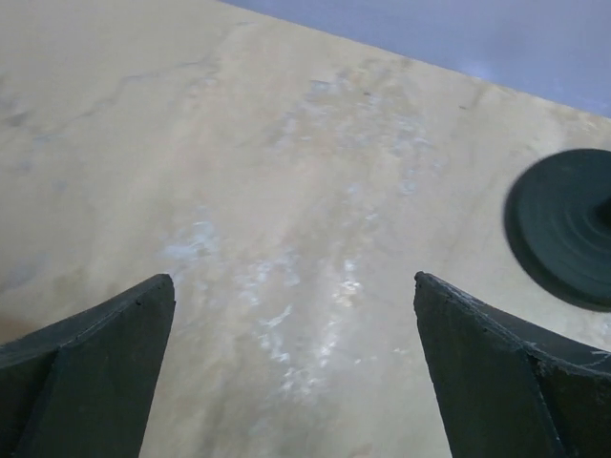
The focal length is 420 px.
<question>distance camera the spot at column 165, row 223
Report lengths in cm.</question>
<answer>I'd say 29.3cm.</answer>
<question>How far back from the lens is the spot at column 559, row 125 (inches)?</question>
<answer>Approximately 12.1in.</answer>
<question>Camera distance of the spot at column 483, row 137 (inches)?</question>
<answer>12.1in.</answer>
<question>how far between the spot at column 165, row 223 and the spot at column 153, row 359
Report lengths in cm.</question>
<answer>About 18.9cm, straight-line.</answer>
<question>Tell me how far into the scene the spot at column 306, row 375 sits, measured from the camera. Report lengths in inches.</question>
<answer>Somewhere near 9.8in.</answer>
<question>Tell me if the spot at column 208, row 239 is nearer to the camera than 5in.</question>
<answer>No</answer>
